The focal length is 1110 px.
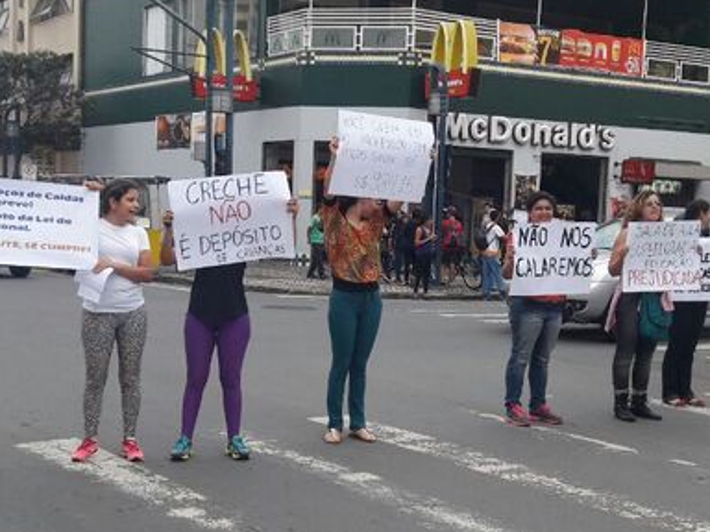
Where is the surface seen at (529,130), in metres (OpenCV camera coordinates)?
(4.84, -3.76, 30.68)

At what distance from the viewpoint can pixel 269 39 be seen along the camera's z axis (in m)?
30.9

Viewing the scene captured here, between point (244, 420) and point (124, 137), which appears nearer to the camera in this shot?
point (244, 420)

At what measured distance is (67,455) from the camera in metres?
7.16

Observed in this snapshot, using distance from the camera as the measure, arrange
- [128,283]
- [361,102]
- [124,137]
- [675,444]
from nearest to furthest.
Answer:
[128,283] < [675,444] < [361,102] < [124,137]

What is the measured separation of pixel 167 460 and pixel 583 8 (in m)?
31.1

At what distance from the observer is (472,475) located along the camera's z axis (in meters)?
6.96

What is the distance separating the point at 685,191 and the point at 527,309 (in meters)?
27.3

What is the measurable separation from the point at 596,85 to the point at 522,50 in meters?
2.63

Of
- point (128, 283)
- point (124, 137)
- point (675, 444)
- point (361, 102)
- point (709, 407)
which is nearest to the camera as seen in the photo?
point (128, 283)

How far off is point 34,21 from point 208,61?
2519 cm

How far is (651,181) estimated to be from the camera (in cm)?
3174

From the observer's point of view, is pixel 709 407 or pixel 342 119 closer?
pixel 342 119

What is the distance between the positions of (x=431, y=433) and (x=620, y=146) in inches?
1007

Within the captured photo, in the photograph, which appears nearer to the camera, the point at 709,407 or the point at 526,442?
the point at 526,442

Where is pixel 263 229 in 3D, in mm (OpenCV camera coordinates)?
(-616, -242, 7443)

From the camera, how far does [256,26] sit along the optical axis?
104 ft

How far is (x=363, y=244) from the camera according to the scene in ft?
25.4

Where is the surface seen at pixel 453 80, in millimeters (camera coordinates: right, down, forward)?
(2264, -4252, 25380)

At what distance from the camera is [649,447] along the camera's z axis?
8.10m

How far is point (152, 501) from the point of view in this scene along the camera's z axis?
6.13 meters

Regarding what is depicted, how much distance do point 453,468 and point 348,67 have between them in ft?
75.4

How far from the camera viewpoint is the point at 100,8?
41.4m
